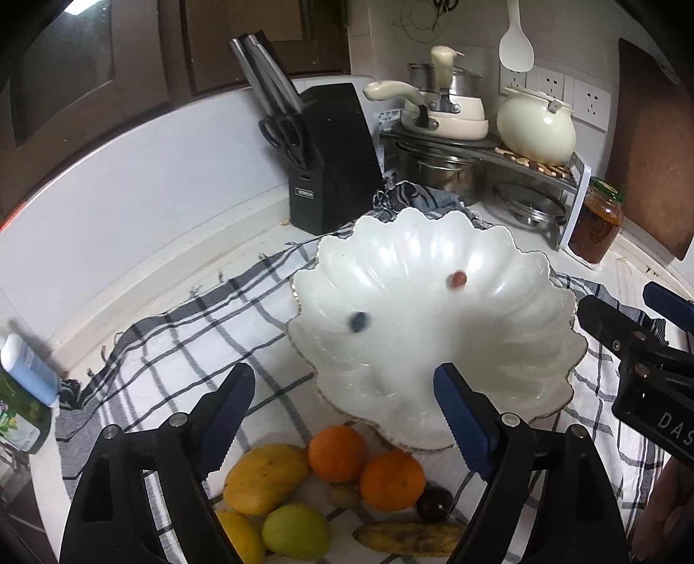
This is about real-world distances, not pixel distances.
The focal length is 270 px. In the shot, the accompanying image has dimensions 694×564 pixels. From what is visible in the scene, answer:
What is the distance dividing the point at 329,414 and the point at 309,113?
1.110ft

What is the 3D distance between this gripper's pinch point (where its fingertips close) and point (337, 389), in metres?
0.06

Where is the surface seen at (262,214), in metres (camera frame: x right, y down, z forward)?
(-0.138, -0.137, 0.426)

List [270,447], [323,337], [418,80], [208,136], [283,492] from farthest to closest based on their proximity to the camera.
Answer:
[418,80] → [208,136] → [323,337] → [270,447] → [283,492]

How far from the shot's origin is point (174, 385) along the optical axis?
24.2 centimetres

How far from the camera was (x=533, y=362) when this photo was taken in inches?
8.18

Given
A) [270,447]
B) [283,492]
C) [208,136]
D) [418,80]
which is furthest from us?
[418,80]

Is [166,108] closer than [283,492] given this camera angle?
No

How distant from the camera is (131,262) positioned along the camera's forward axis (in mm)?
304

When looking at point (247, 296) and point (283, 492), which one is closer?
point (283, 492)

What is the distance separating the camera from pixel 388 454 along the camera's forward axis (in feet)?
0.54

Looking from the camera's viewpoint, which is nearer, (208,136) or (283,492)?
(283,492)

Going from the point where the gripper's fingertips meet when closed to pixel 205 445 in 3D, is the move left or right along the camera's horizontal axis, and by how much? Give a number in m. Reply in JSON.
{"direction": "left", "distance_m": 0.041}

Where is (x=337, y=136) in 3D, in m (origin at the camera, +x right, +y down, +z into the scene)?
(-0.009, -0.219, 0.324)

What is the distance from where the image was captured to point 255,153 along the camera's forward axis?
0.37 metres

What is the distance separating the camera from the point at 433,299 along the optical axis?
0.30 m

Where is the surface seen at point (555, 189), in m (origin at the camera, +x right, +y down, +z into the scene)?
(0.466, -0.231, 0.416)

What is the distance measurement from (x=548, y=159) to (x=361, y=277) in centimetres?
39.3

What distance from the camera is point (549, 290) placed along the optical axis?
23.0cm

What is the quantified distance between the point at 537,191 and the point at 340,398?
0.59m

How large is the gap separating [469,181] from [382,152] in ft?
0.60

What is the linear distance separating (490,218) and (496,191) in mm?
56

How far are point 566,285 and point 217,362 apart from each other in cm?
46.5

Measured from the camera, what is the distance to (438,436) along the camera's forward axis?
0.506 feet

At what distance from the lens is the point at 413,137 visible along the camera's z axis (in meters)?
0.41

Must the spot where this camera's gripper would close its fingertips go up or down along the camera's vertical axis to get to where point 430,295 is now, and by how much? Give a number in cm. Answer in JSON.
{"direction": "up", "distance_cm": 3.4}

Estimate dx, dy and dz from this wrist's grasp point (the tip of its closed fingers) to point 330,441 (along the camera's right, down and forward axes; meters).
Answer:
(-0.009, 0.068, 0.036)
